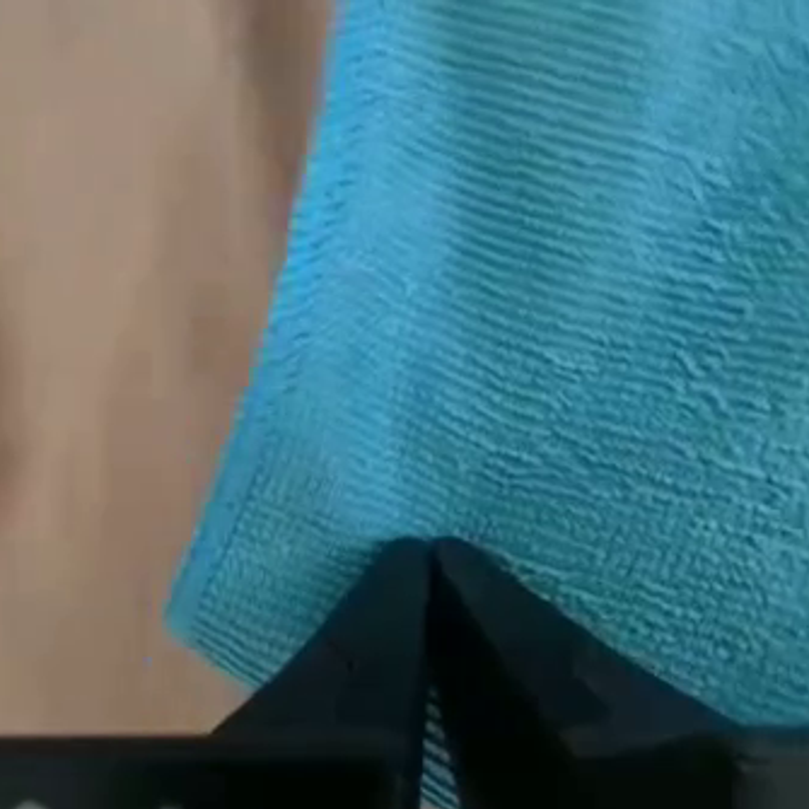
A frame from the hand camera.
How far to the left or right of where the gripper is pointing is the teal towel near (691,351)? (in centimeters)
3.5 cm to the right, approximately.
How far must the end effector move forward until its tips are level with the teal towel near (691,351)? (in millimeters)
The teal towel near (691,351): 8 mm.
